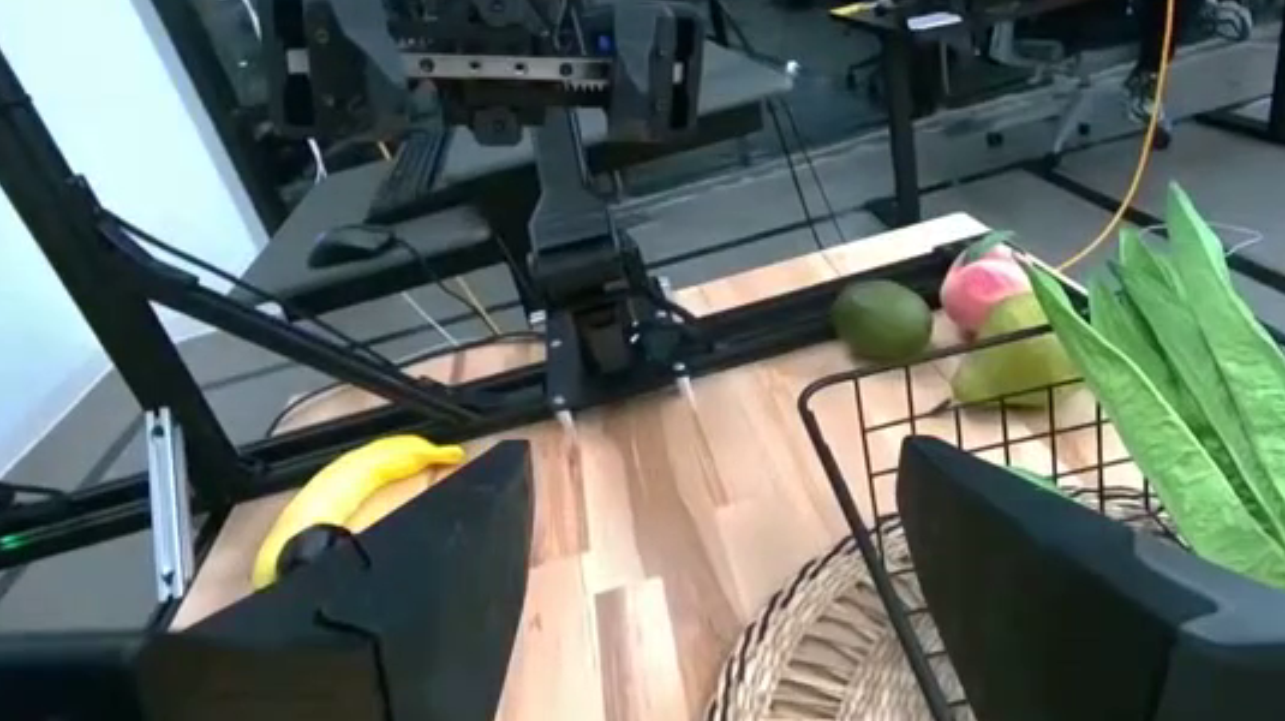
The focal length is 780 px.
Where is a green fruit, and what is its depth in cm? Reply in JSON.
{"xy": [882, 313], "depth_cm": 61.4}
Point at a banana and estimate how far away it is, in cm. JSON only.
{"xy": [390, 457], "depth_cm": 63.2}
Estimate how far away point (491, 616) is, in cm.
8.4
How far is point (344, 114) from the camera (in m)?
0.313
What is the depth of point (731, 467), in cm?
56.8
